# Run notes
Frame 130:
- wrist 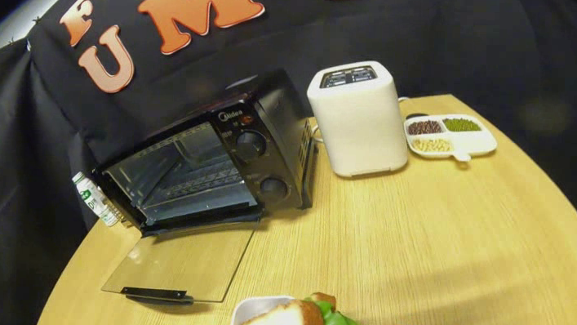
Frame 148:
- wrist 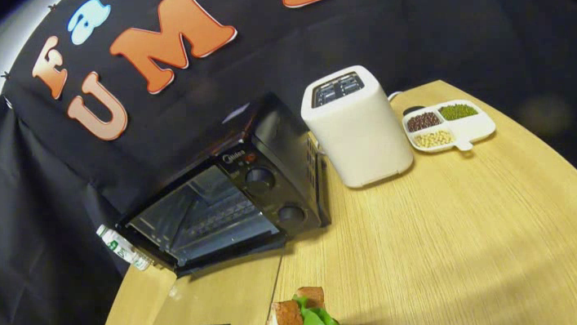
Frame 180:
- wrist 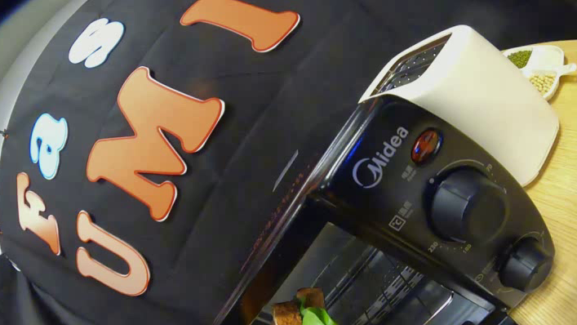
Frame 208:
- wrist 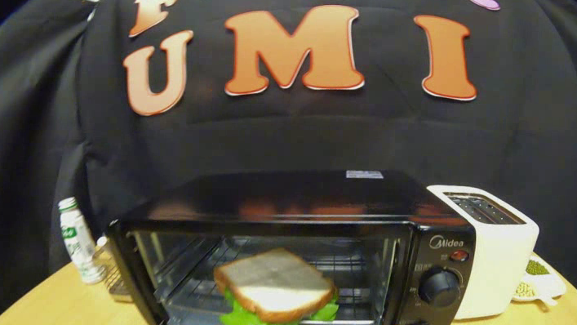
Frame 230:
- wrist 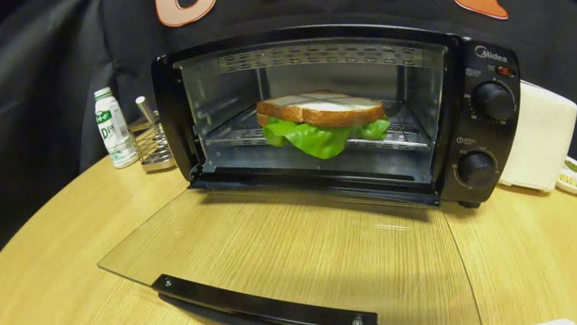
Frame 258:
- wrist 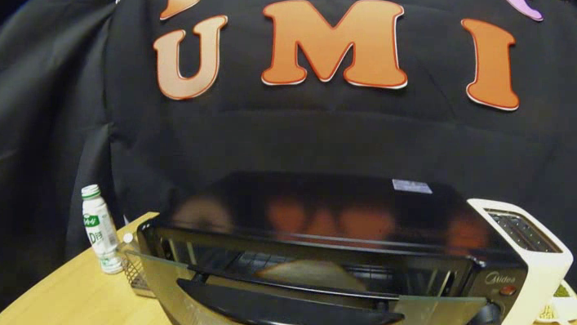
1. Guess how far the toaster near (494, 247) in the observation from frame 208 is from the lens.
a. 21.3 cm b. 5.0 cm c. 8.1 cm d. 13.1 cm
a
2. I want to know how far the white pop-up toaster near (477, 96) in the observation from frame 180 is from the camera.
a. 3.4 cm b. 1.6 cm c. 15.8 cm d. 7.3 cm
c
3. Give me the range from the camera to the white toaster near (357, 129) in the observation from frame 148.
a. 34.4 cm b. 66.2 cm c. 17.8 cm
a
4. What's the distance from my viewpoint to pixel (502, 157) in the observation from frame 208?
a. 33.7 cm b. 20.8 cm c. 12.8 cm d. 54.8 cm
d
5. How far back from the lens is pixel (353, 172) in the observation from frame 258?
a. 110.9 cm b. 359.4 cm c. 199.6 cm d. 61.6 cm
d
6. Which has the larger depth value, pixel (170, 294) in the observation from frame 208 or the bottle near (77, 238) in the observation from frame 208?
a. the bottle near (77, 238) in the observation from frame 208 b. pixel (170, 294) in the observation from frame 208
a
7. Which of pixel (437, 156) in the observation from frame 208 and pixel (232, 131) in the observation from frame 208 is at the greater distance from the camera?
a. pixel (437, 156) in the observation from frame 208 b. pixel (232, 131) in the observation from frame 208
b
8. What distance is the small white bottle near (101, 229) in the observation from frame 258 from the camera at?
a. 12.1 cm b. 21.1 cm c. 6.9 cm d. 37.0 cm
d
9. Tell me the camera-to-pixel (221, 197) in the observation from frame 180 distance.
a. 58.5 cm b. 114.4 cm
a
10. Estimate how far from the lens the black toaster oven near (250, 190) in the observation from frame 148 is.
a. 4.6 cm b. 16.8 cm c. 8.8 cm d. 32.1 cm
d
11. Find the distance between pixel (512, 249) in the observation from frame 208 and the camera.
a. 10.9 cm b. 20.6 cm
b
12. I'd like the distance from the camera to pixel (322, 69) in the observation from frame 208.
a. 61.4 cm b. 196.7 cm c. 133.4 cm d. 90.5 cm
a
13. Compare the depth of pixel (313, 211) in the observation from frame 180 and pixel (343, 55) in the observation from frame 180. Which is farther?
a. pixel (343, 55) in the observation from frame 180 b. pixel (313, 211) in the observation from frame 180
a
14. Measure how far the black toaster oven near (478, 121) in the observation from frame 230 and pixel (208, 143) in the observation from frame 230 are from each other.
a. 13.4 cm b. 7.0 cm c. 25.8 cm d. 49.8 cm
c
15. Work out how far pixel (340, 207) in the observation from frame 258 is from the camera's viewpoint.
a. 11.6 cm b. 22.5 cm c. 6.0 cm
b
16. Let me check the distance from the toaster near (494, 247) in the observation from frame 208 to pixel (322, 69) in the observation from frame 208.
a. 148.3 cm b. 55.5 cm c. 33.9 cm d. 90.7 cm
b
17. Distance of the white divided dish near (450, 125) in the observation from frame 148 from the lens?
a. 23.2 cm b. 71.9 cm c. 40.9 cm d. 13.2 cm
c
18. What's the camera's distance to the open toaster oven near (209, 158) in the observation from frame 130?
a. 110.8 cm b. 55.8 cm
b
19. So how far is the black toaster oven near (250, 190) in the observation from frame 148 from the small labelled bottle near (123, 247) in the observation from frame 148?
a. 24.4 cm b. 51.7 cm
b
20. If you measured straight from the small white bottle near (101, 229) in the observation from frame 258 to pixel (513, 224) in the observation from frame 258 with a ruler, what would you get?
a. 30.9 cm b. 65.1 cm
b
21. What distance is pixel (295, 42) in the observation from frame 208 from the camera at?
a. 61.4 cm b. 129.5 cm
a
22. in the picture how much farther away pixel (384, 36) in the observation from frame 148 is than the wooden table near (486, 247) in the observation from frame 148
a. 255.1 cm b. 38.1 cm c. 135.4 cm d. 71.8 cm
b
